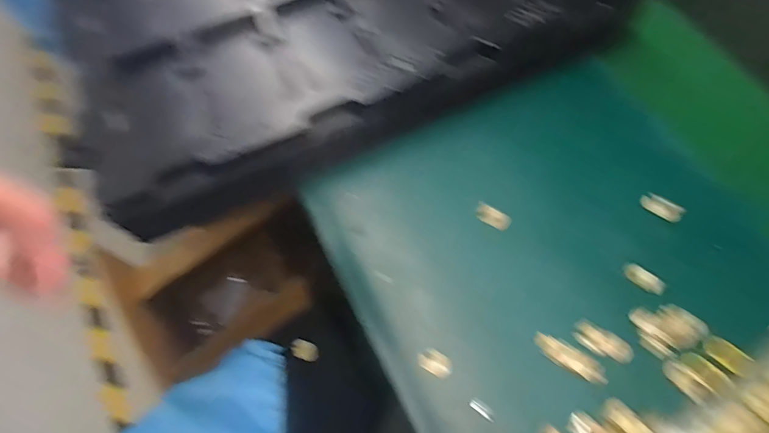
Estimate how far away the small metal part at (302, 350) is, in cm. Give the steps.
Edges: (290, 346), (318, 356)
Actual size ≈ 3.7 cm
Size in the image = sqrt((318 - 290)^2 + (356 - 346)^2) = 30 px
Focal length ≈ 450 px
Depth = focal length * actual size / size in the image = 450 * 3.7 / 30 = 55.5 cm
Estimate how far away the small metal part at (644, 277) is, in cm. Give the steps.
Edges: (623, 266), (664, 291)
Actual size ≈ 4.1 cm
Size in the image = sqrt((664 - 623)^2 + (291 - 266)^2) = 48 px
Depth = focal length * actual size / size in the image = 450 * 4.1 / 48 = 38.4 cm
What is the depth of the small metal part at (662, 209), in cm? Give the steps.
Edges: (640, 197), (681, 218)
Actual size ≈ 4.2 cm
Size in the image = sqrt((681 - 640)^2 + (218 - 197)^2) = 46 px
Depth = focal length * actual size / size in the image = 450 * 4.2 / 46 = 41.1 cm
